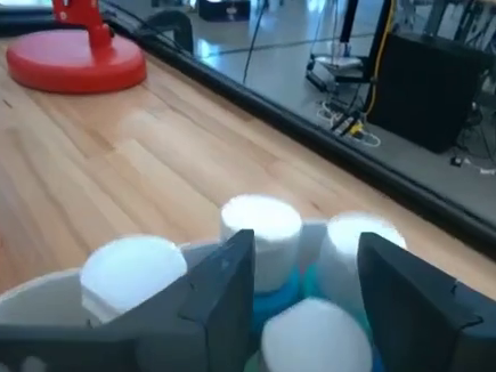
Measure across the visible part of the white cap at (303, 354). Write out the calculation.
Real size ≈ 2.6 cm
Opposite edges: (261, 354), (372, 354)
Size in the image = 372 − 261 = 111 px
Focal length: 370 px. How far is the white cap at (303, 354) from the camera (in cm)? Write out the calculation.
Distance = focal length × real size / size in the image = 370 × 2.6 / 111 = 8.7 cm
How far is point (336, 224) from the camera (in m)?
0.126
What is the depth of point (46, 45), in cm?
42.6
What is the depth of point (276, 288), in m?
0.116
